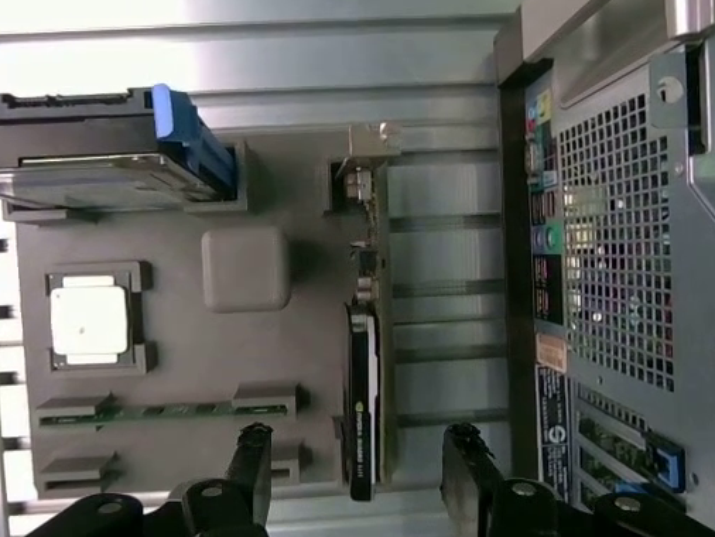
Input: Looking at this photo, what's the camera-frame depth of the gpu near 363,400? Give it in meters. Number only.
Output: 0.256
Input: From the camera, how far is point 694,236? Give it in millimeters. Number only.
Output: 187
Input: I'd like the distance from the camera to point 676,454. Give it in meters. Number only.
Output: 0.198
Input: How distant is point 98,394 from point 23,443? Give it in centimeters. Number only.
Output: 6.3
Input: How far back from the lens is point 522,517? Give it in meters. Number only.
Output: 0.093
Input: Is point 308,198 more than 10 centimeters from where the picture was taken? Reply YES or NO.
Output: YES
